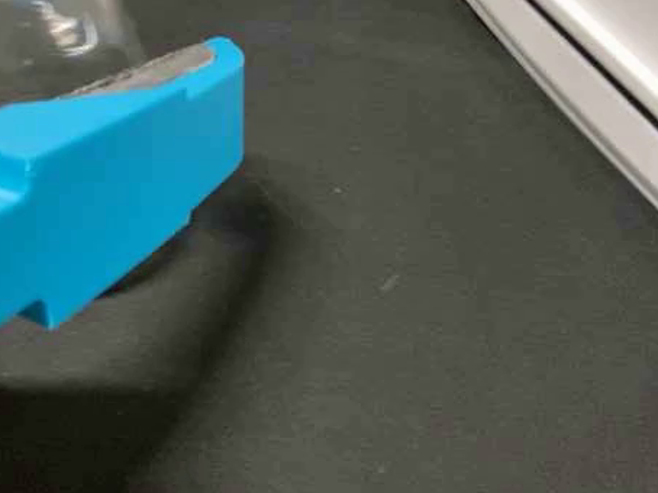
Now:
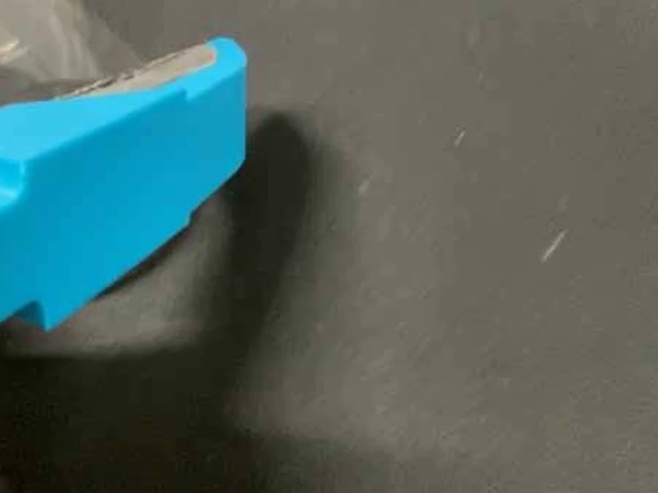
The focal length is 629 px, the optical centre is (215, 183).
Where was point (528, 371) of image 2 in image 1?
[361, 369]
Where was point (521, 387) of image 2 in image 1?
[355, 380]
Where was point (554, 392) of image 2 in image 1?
[376, 385]
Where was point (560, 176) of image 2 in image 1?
[400, 232]
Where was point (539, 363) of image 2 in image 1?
[369, 364]
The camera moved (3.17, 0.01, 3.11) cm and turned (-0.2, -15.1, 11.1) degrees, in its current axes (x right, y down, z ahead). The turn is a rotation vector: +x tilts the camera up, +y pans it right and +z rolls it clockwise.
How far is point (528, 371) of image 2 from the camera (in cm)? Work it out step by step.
Same point in image 1: (361, 369)
Lens distortion: small
Without the rotation = (361, 369) rotated by (0.2, 15.1, -11.1) degrees = (589, 335)
Shift in x = 589 - 528 = 61 px
Pixels from centre = 589 - 215 = 374 px
Depth = (focal length × move right - pixels from centre × move ahead) / shift = (629 × 3.17 - 374 × 3.11) / 61 = (1993.93 - 1163.14) / 61 = 830.79 / 61 = 13.6 cm
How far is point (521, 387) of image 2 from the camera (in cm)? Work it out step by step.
Same point in image 1: (355, 380)
Lens distortion: small
Without the rotation = (355, 380) rotated by (0.2, 15.1, -11.1) degrees = (584, 348)
Shift in x = 584 - 521 = 63 px
Pixels from centre = 584 - 215 = 369 px
Depth = (focal length × move right - pixels from centre × move ahead) / shift = (629 × 3.17 - 369 × 3.11) / 63 = (1993.93 - 1147.59) / 63 = 846.34 / 63 = 13.4 cm
